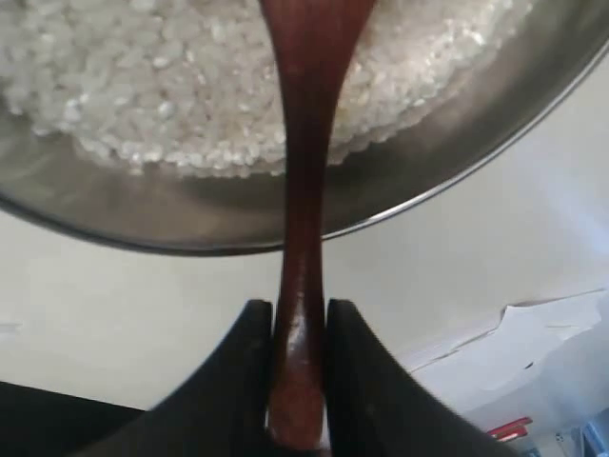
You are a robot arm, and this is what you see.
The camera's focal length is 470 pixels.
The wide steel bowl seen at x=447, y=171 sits 124 millimetres from the camera.
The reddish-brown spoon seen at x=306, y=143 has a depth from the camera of 91 millimetres.
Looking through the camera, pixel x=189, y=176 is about 126 millimetres away.
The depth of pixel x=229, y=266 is 250 millimetres.
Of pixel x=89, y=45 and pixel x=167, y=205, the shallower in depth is pixel x=89, y=45.
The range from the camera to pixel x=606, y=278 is 440 millimetres.
